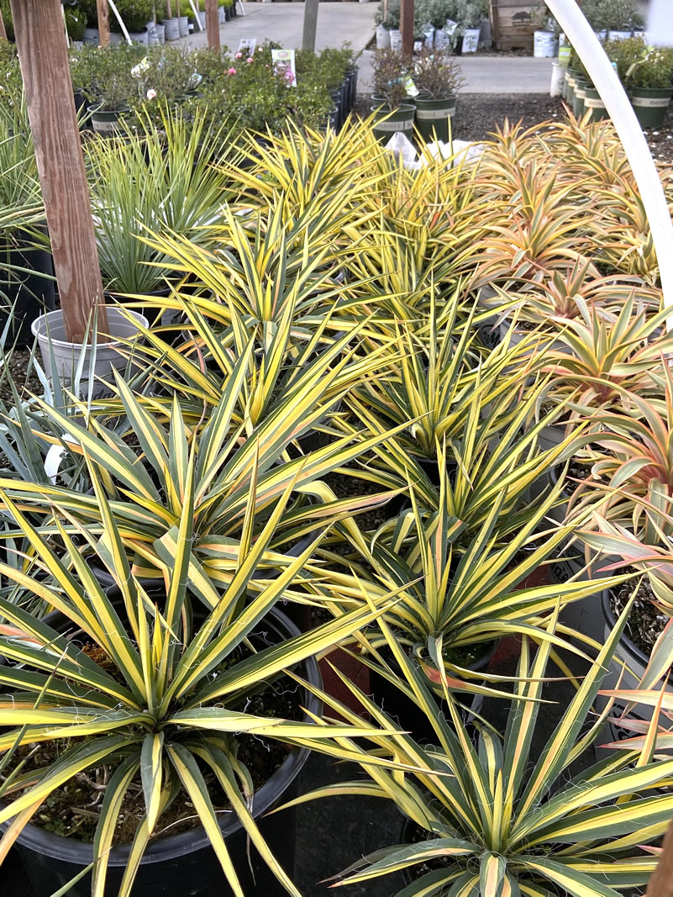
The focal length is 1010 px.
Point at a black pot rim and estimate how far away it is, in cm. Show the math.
Position in the image: (191, 836)
Edge pixels: (72, 862), (320, 709)
Size in the image = √((320 - 72)² + (862 - 709)²) = 291 px
Actual size ≈ 26.9 cm
Distance from the camera = focal length · actual size / size in the image = 1010 · 26.9 / 291 = 93.4 cm
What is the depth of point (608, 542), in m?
1.178
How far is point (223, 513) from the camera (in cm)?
112.8
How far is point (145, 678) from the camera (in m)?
0.935
